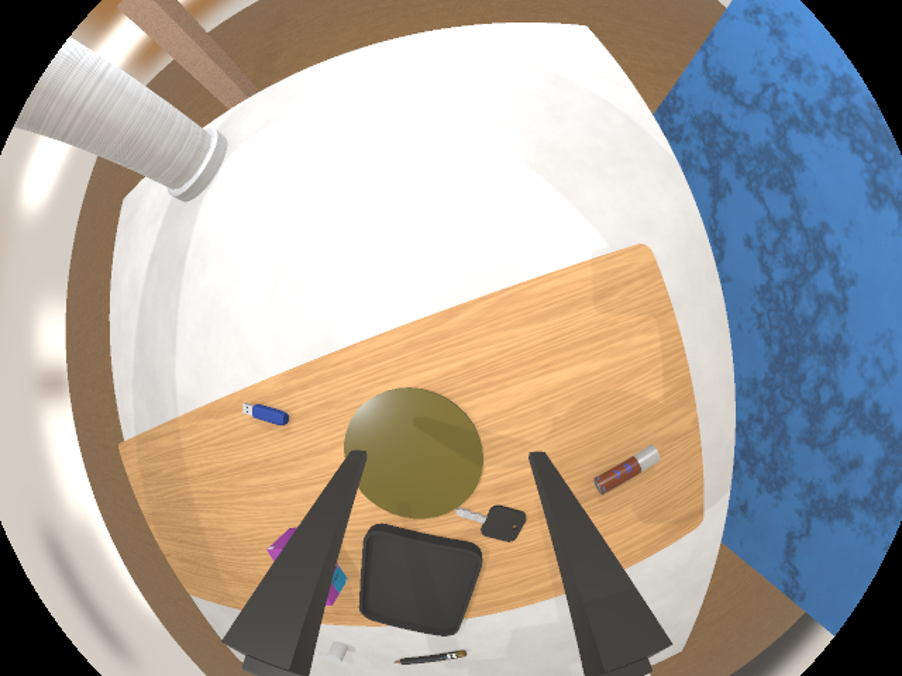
the pen L-R distance from jaws ... 2 cm left
horizontal and vertical gripper correction for the tray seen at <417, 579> ... 3 cm left, 14 cm down
offset from gripper axis to the key ... 4 cm right, 8 cm down
left/right shift for the battery ... 12 cm right
finger-to-plug gap ... 15 cm
the cap seen at <337, 652> lateral offset from jaws ... 12 cm left
